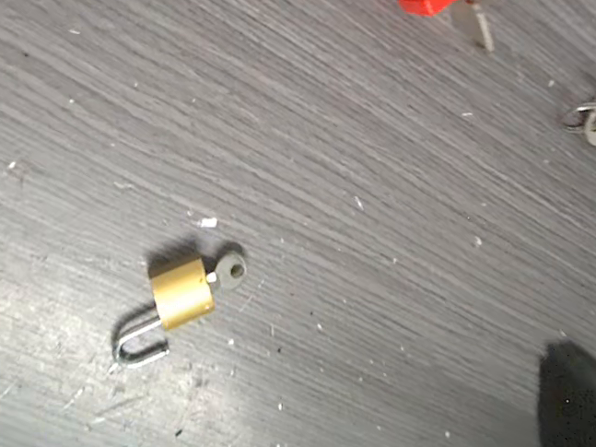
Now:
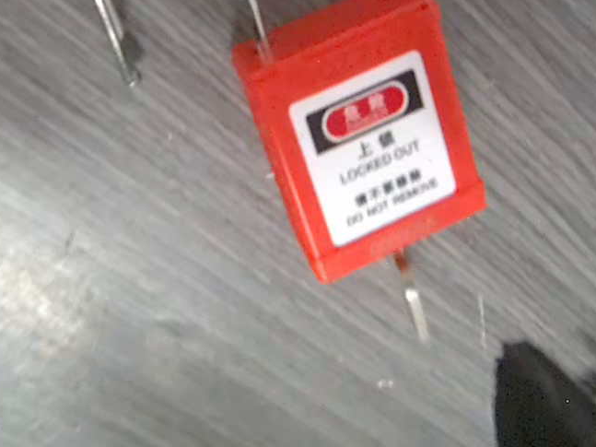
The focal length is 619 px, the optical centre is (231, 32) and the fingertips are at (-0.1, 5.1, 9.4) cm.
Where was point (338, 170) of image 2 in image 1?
out of view
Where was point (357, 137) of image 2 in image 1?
out of view
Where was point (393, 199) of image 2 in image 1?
out of view
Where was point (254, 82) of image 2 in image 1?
out of view
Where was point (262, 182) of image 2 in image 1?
out of view
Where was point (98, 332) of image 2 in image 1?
[297, 90]
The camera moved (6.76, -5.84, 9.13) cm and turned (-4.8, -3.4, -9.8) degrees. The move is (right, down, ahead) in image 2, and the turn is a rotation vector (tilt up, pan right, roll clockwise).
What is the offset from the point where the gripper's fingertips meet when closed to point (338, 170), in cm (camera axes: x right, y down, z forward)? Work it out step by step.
Same point in image 1: out of view, so can't triangulate
Depth ≈ 12.2 cm
Right of the camera = (x - centre x) * depth / focal length = (338 - 231) * 12.2 / 619 = 2.1 cm
Down from the camera = (y - centre y) * depth / focal length = (170 - 32) * 12.2 / 619 = 2.7 cm
Offset = (right, down, depth) - fingertips = (2.1, 2.7, 12.2) - (-0.1, 5.1, 9.4) = (2.2, -2.4, 2.8) cm
Would closing now pinch that exact spot? no
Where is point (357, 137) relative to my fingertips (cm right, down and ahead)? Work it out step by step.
Same point in image 1: out of view, so can't triangulate
Depth ≈ 12.1 cm
Right of the camera ≈ 2.5 cm
Down from the camera ≈ 1.9 cm
Offset = (right, down, depth) - fingertips = (2.5, 1.9, 12.1) - (-0.1, 5.1, 9.4) = (2.6, -3.2, 2.7) cm
Would closing now pinch that exact spot? no
